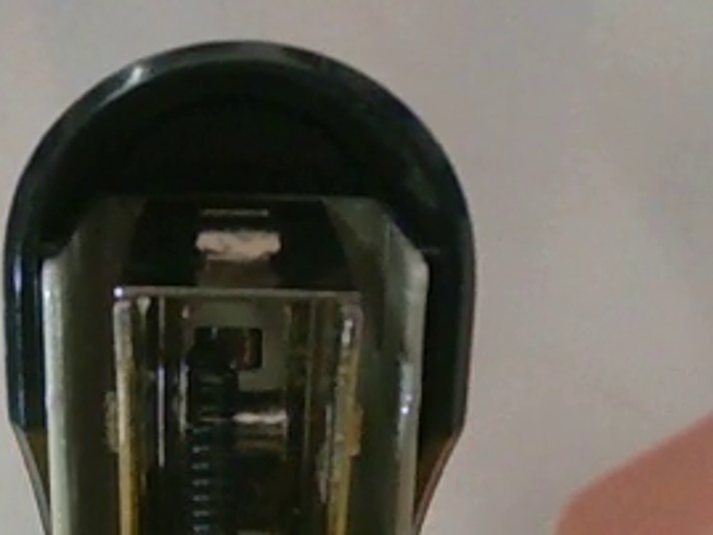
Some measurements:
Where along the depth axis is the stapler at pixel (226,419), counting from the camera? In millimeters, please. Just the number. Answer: 58
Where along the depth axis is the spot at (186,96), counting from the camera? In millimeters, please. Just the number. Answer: 70
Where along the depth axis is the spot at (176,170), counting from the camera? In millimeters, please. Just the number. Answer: 72
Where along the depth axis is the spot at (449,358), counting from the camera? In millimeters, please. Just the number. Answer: 70
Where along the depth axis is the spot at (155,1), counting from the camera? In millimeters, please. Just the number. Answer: 383
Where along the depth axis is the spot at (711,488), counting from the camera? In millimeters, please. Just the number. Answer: 229
